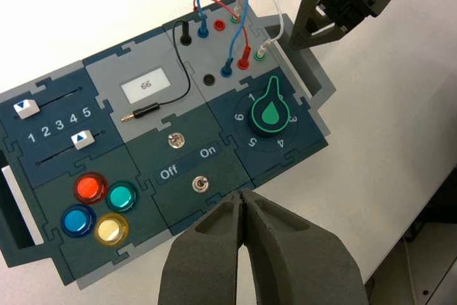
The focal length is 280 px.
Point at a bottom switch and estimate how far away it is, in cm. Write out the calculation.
Pixel: (82, 139)
Edges: (73, 143), (91, 134)
Size in the image = √((91 − 73)² + (143 − 134)²) = 20 px
Actual size ≈ 1.9 cm
Distance = focal length × actual size ÷ size in the image = 280 × 1.9 ÷ 20 = 26.6 cm
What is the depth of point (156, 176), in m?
0.281
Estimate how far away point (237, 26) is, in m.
0.325
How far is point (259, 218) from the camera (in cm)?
10.0
